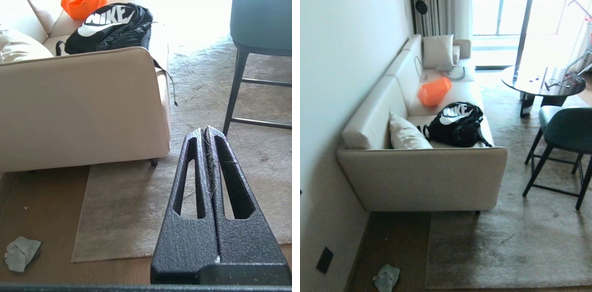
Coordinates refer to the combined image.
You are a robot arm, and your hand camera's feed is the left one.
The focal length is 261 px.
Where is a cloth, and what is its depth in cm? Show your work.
Pixel: (22, 253)
Edges: (6, 251), (33, 257)
Apparent size = √((33 − 6)² + (257 − 251)²) = 28 px
Actual size ≈ 11.6 cm
Depth = focal length × actual size / apparent size = 261 × 11.6 / 28 = 108.1 cm
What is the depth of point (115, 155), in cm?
114.8
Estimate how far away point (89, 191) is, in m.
1.264
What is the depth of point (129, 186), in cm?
125.8
